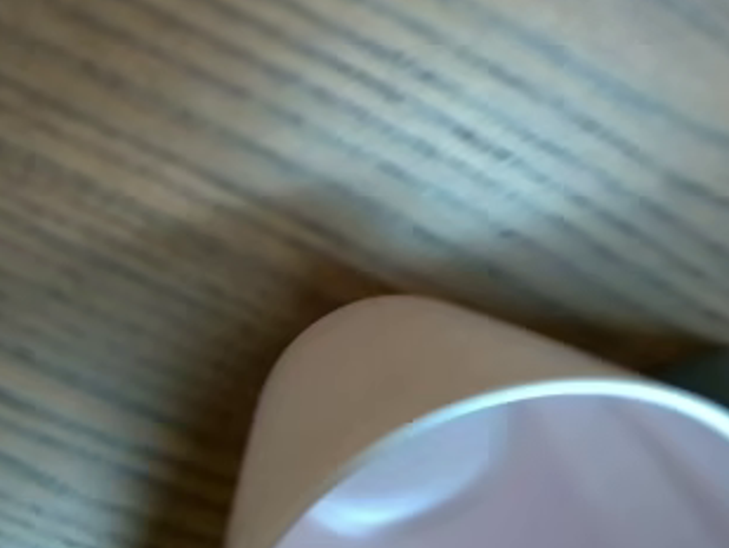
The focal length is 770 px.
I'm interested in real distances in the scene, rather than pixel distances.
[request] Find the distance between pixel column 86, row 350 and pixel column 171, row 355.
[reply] 17 millimetres
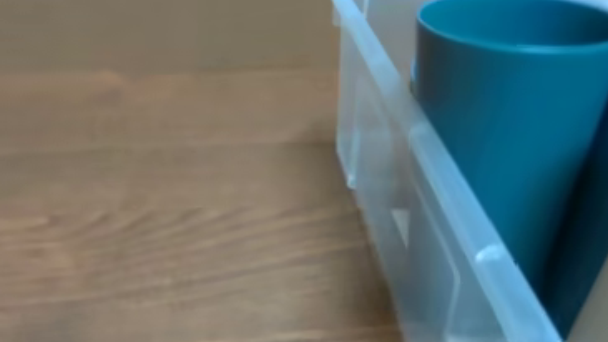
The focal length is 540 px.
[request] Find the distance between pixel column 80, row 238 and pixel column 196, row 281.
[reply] 88 millimetres
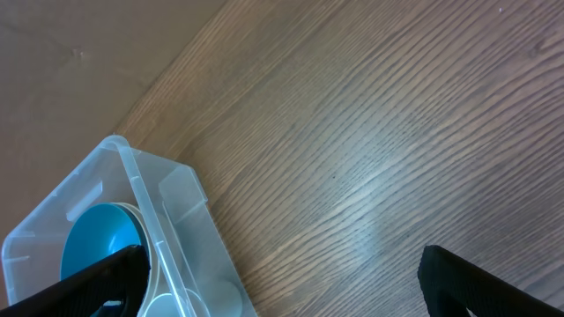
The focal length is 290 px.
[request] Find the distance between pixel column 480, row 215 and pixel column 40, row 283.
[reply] 585 millimetres
